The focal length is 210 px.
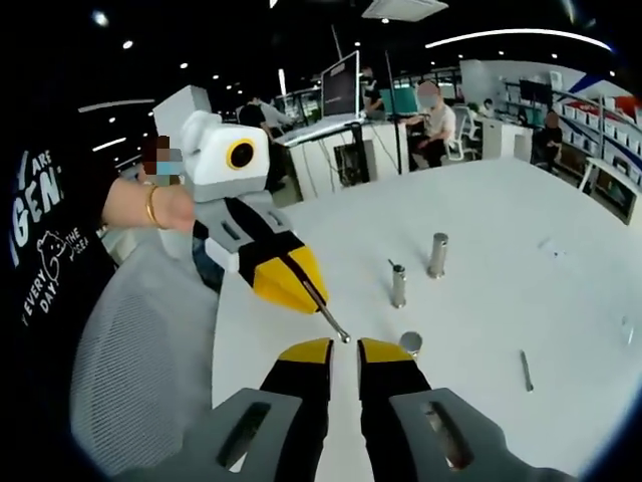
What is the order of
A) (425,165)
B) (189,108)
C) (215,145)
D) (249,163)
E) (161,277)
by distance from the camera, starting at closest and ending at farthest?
(215,145) < (249,163) < (161,277) < (425,165) < (189,108)

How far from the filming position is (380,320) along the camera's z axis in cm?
24.0

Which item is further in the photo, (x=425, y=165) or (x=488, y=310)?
(x=425, y=165)

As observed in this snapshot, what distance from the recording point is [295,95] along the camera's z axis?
3777 mm

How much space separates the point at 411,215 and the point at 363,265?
0.557 ft

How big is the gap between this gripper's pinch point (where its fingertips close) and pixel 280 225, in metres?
0.106

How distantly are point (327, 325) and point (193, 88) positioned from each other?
4.747m

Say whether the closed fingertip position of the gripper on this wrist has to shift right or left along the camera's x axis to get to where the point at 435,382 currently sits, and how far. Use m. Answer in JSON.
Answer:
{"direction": "right", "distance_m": 0.098}

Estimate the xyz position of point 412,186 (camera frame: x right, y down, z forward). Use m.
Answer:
(0.211, -0.157, 0.525)

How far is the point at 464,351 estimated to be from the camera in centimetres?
17.7

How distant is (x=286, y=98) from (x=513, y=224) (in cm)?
493.6

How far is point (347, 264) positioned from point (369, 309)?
95 millimetres

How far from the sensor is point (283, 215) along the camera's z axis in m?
0.189

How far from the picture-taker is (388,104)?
4.853 feet

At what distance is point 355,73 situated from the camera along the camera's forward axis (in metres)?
0.489

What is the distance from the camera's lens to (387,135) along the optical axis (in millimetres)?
1814

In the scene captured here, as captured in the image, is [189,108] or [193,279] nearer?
[193,279]

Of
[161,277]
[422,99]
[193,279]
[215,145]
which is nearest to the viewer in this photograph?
[215,145]

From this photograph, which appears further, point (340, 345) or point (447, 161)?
point (447, 161)

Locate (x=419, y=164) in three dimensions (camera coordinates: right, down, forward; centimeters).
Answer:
(99.0, -92.8, 217.6)

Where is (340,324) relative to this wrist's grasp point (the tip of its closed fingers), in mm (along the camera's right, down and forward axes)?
(5, 35, 121)

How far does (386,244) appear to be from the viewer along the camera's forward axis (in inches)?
13.87

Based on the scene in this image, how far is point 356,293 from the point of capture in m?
0.282

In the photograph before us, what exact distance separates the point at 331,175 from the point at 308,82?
134.24 inches

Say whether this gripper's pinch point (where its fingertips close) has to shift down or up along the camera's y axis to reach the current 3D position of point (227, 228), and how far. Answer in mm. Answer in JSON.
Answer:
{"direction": "up", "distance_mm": 75}

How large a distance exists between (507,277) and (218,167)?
0.374 metres

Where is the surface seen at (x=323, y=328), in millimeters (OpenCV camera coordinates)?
(-12, 102, 246)
